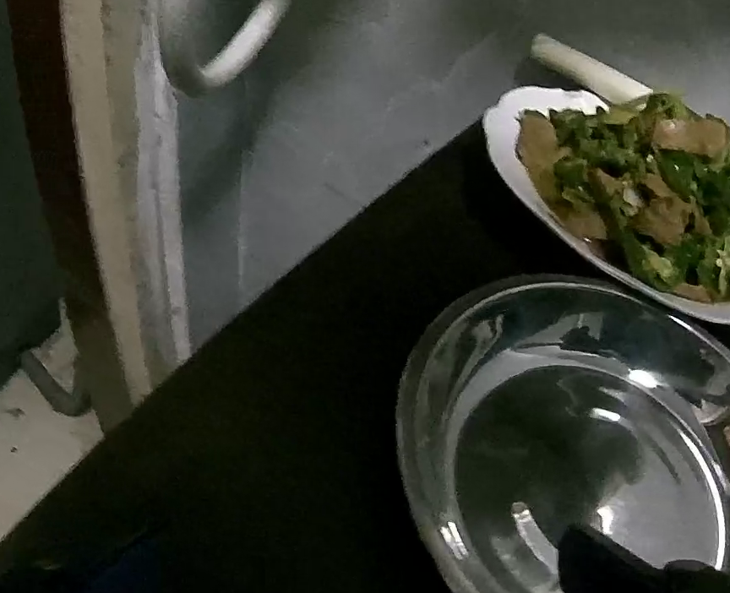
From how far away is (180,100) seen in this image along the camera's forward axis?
1.572 feet

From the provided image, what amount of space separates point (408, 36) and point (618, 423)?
323mm

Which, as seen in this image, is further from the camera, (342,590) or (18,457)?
(18,457)

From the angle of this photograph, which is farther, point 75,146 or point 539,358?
point 75,146

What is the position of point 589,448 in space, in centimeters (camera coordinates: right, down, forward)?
(7.7, 5.1, 20.1)

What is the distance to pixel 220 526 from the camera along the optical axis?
184 millimetres

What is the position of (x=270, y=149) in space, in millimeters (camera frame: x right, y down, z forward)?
(-84, -134, 554)

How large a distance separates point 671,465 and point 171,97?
17.33 inches

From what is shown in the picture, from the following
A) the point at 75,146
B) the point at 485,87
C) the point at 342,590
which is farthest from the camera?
the point at 75,146

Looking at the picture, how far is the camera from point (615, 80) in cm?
34.3

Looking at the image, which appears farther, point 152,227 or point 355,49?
point 152,227

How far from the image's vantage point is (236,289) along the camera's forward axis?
67.1 centimetres

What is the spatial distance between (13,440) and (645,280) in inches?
40.35

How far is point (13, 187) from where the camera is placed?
31.54 inches

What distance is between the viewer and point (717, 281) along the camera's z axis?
252 mm

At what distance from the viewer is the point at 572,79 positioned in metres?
0.360

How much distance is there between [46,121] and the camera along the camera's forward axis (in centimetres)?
49.4

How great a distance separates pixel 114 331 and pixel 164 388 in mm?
436

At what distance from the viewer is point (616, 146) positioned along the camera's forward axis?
0.890 ft

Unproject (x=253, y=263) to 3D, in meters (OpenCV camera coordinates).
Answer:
(-0.117, -0.036, 0.652)

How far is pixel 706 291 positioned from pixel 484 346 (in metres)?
0.127

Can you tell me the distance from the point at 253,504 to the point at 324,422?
0.040m

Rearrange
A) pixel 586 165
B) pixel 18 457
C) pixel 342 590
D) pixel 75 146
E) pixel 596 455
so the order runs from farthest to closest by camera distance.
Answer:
pixel 18 457 → pixel 75 146 → pixel 586 165 → pixel 596 455 → pixel 342 590
